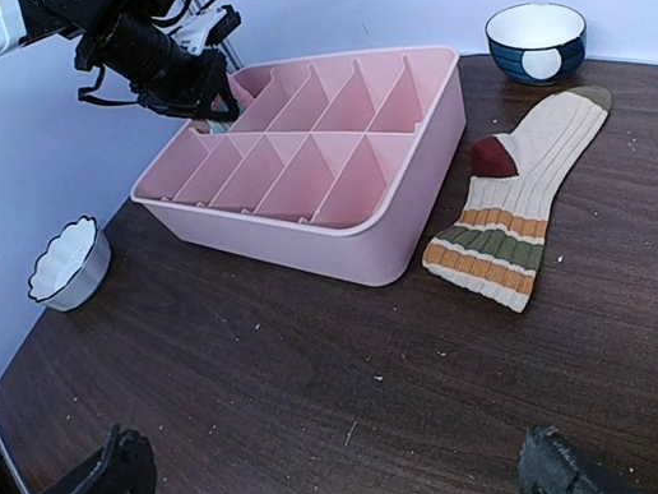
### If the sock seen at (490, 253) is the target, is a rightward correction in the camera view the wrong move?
no

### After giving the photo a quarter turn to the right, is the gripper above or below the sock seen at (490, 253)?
above

